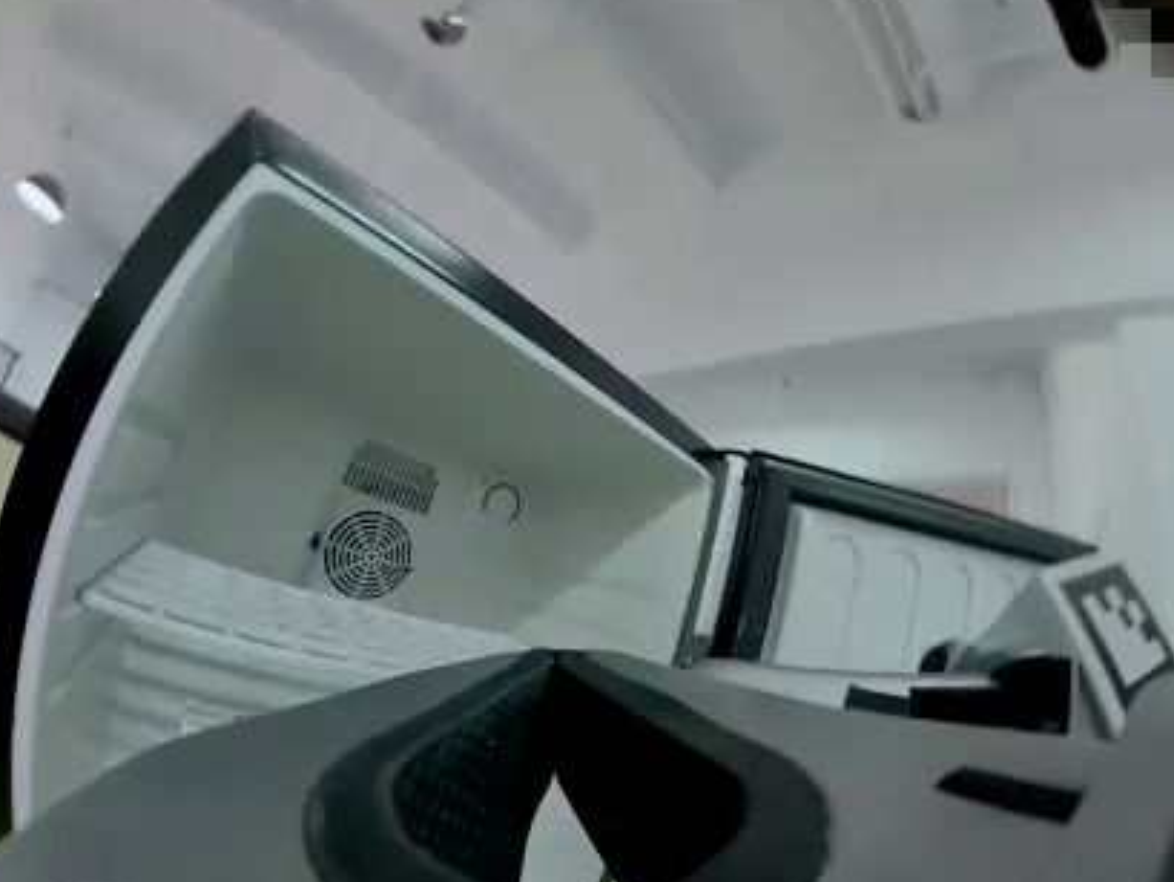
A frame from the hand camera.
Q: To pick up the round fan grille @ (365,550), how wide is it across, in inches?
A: approximately 3.0 in
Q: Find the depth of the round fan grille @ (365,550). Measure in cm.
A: approximately 36.4 cm
